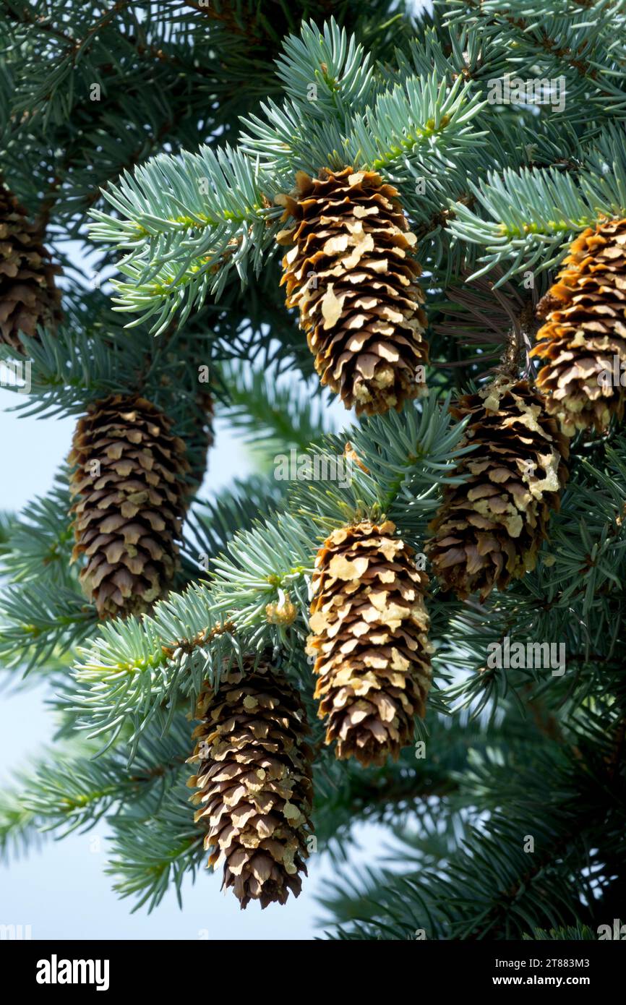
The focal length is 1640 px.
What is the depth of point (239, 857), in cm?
52.4
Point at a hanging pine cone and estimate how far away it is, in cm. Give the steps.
Position in the image: (253, 781)
Opposite edges: (247, 656), (263, 906)
Apparent size = √((263 − 247)² + (906 − 656)²) = 251 px
Actual size ≈ 8.2 cm
Distance from the camera = focal length × actual size ÷ apparent size = 1640 × 8.2 ÷ 251 = 53.6 cm
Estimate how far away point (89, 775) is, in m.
0.683
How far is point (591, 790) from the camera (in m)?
0.657
